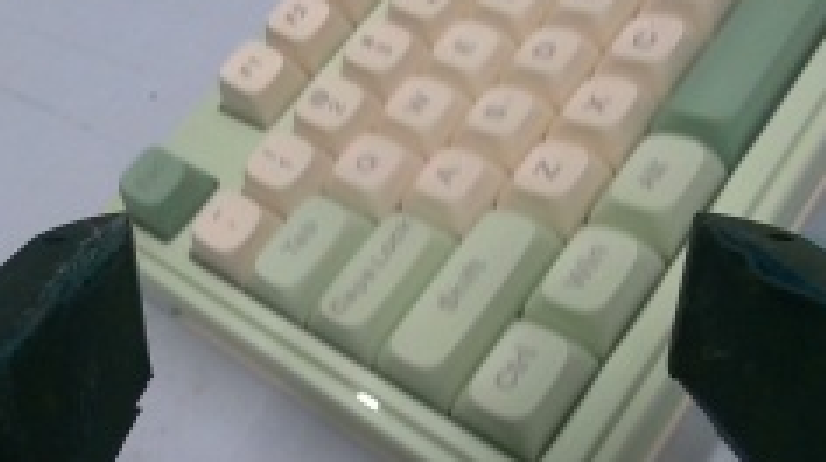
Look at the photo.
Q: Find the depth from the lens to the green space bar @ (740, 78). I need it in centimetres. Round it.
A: About 15 centimetres
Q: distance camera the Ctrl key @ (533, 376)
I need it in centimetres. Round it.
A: About 13 centimetres
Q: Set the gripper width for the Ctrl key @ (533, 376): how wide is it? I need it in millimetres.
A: About 17 millimetres
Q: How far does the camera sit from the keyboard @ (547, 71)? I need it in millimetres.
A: About 164 millimetres
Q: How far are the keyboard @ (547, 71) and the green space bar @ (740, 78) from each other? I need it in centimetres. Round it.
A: About 4 centimetres
